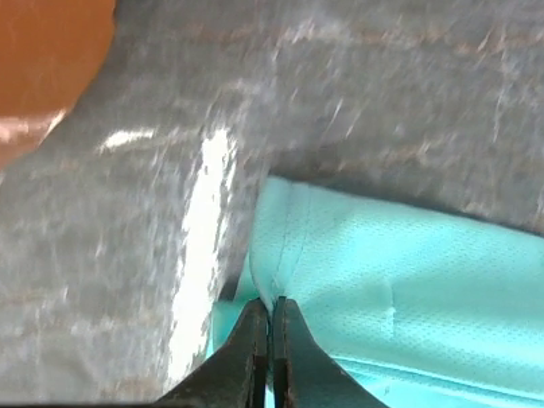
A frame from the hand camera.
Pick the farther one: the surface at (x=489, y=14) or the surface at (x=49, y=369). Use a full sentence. As for the surface at (x=489, y=14) and the surface at (x=49, y=369), the farther away is the surface at (x=49, y=369).
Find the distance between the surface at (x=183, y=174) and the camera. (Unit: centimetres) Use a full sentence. The surface at (x=183, y=174) is at a depth of 17.7 cm.
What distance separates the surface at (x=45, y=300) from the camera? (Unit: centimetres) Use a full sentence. The distance from the camera to the surface at (x=45, y=300) is 19.0 cm.
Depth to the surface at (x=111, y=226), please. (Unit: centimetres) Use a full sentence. Looking through the camera, the surface at (x=111, y=226) is about 18.3 cm away.
